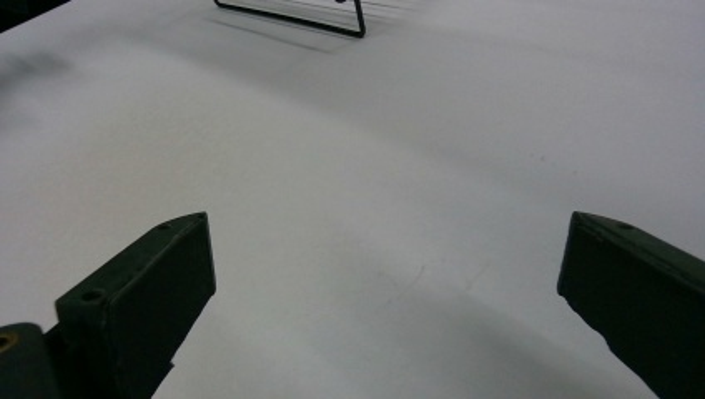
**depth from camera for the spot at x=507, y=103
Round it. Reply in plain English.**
Maybe 20cm.

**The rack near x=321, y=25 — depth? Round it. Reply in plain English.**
Its depth is about 30cm.

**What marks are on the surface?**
Faint scratches and small specks

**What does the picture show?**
Two dark gripper fingers are open above a mostly empty whitish surface, with part of a black wire frame at the top edge.

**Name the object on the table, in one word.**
Rack

